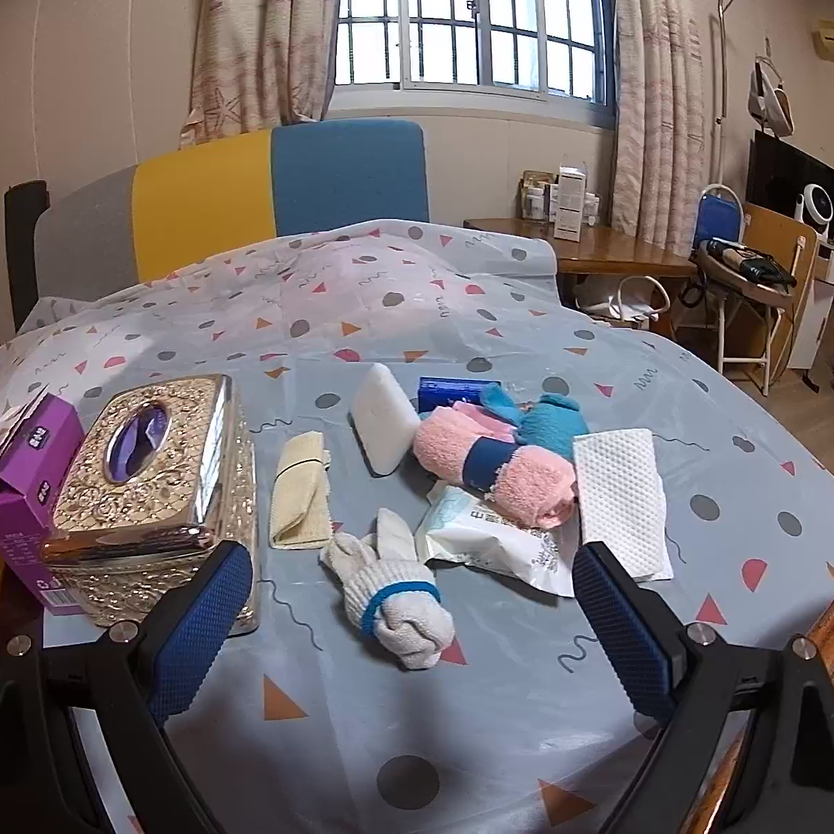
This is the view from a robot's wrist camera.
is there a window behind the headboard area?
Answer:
yes, with bars on it
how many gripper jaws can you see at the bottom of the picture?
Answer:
there are two gripper jaws.
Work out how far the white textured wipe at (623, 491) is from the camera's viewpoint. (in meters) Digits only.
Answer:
0.254
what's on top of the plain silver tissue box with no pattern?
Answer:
it's gold and ornately patterned, with an oval opening on top
